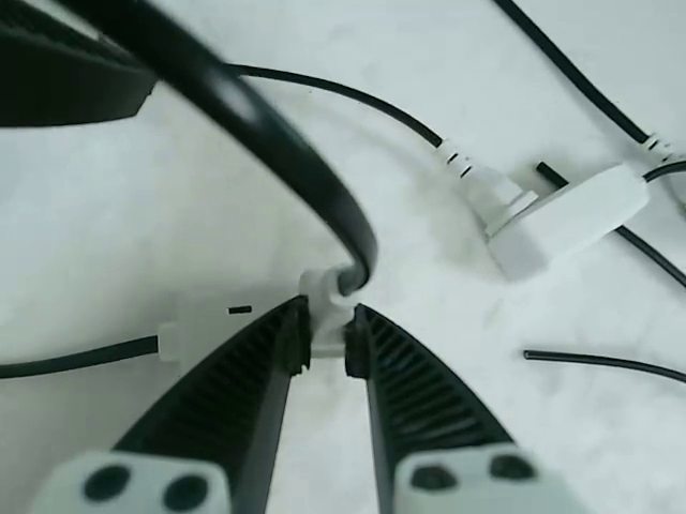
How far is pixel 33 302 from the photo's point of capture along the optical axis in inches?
6.32

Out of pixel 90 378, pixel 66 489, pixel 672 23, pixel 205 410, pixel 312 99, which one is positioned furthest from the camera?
pixel 672 23

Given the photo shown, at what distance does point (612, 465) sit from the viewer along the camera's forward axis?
0.550ft

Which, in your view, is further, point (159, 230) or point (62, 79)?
point (159, 230)

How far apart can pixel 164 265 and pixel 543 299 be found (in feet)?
0.461

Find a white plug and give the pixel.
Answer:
[203,322]

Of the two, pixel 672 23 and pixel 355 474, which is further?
pixel 672 23

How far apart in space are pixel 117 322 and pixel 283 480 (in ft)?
0.244

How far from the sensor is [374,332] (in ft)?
0.403

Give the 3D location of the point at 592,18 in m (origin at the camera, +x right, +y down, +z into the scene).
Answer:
(0.126, -0.115, 0.242)

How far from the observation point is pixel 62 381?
6.05 inches

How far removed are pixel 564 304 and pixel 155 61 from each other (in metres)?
0.173

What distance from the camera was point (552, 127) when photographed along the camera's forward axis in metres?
0.215

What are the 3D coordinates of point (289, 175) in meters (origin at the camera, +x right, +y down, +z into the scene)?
(-0.007, -0.011, 0.071)

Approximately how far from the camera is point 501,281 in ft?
0.609

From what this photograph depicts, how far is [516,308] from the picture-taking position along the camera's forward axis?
7.19 inches

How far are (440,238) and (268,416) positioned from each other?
0.365 feet

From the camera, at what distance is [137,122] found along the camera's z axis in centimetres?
19.1
